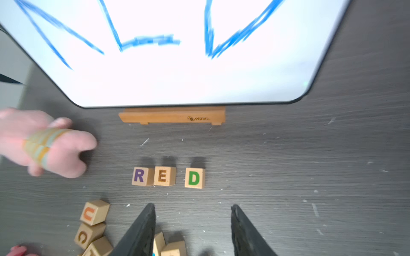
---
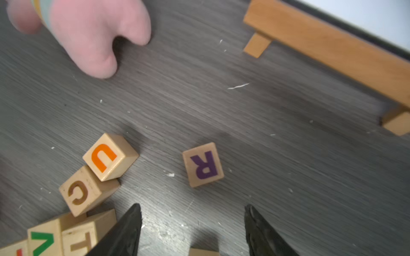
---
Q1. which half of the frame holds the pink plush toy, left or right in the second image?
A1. left

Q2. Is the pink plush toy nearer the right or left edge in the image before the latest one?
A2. left

